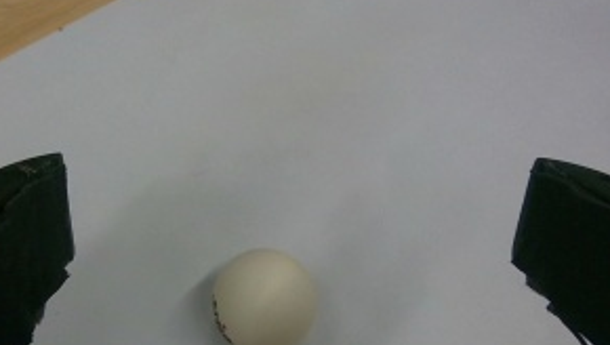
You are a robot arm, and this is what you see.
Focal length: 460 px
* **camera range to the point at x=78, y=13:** 30.8 centimetres
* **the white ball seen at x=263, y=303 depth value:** 15.9 centimetres
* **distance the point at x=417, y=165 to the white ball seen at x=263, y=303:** 12.4 centimetres
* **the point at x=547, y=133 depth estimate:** 27.1 centimetres
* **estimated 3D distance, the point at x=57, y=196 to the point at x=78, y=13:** 28.5 centimetres
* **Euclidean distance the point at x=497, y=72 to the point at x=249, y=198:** 18.0 centimetres
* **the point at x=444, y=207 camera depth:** 23.4 centimetres
